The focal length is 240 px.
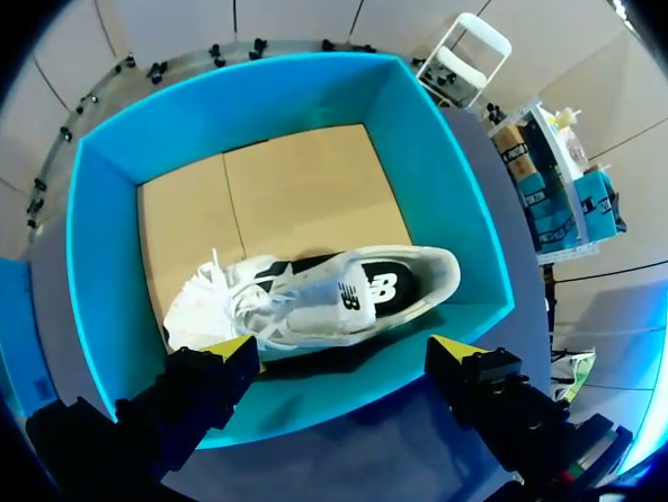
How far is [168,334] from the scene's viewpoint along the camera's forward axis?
0.615 feet

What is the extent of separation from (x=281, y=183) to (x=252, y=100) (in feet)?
0.369

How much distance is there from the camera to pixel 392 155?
0.292 metres

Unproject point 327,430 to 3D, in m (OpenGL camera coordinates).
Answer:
(-0.012, -0.236, -0.248)

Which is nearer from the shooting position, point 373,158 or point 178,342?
point 178,342

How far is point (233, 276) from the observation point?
21.1 cm

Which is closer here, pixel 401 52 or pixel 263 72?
pixel 263 72

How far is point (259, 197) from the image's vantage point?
0.282 metres

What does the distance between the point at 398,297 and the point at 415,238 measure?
96mm

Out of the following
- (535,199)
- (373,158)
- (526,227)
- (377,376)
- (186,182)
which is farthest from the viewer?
(535,199)

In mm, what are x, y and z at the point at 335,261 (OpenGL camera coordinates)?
(1, -8, -186)

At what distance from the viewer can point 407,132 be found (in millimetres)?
246

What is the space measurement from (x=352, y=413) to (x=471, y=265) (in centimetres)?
23.5

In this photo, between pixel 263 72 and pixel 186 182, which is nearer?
pixel 263 72

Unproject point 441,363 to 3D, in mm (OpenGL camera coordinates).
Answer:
(47, -51, -90)

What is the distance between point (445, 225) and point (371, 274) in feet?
0.325

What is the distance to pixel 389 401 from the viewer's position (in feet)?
0.887

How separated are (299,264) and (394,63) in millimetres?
250

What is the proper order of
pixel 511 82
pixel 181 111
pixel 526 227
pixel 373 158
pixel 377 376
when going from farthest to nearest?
pixel 511 82
pixel 526 227
pixel 373 158
pixel 181 111
pixel 377 376

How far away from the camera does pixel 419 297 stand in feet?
0.800

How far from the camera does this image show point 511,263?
35.6cm

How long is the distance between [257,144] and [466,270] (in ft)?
0.998

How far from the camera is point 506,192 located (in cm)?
38.8
